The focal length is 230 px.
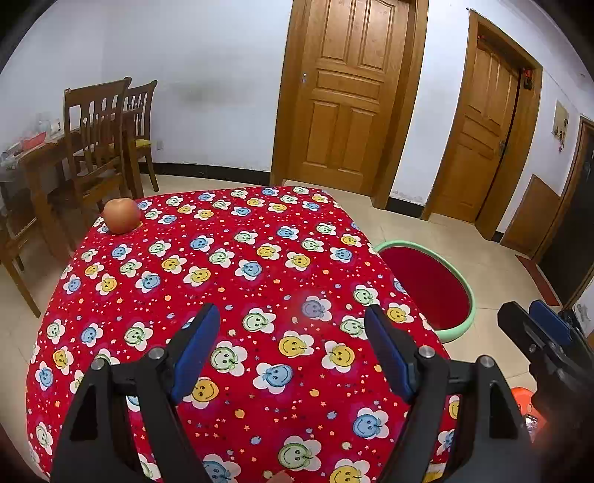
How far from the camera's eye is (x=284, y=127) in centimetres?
160.3

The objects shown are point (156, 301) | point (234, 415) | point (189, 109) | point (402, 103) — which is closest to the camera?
point (234, 415)

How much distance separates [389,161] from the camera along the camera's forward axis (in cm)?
156.4

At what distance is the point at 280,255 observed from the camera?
34.0 centimetres

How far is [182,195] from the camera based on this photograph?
45.9 cm

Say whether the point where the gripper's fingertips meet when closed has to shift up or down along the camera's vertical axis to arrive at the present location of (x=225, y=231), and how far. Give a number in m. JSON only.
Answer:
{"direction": "up", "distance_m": 0.060}

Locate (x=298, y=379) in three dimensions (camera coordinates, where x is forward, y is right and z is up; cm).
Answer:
(19.6, 0.4, -13.0)

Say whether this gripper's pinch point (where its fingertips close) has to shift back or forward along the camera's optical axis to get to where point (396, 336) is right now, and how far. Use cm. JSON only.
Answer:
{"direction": "back", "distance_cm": 4.7}

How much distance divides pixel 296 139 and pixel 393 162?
813mm

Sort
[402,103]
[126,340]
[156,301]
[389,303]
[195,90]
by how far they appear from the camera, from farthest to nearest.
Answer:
1. [195,90]
2. [402,103]
3. [389,303]
4. [156,301]
5. [126,340]

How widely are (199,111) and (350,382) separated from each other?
1.977 meters

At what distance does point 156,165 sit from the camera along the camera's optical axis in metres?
1.820

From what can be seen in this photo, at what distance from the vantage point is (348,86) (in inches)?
56.68

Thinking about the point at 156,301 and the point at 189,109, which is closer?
the point at 156,301

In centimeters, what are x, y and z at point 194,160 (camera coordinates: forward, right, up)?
(178.4, -88.1, 75.7)

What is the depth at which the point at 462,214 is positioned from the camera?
191.9cm

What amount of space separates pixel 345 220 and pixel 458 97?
5.585 feet

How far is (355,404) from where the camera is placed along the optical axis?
0.178 metres

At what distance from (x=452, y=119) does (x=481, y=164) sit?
2.378 ft

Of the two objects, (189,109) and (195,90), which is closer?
(195,90)

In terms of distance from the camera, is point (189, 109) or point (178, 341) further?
point (189, 109)

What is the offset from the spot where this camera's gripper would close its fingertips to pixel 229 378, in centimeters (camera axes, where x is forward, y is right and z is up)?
(5.6, -6.1, -9.2)

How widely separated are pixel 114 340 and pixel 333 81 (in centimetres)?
194.2

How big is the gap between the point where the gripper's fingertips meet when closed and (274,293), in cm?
15.6

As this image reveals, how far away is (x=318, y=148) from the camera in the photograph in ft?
5.897

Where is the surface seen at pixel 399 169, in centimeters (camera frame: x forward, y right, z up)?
(158.2, 82.0, 59.4)

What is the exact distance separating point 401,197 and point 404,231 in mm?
331
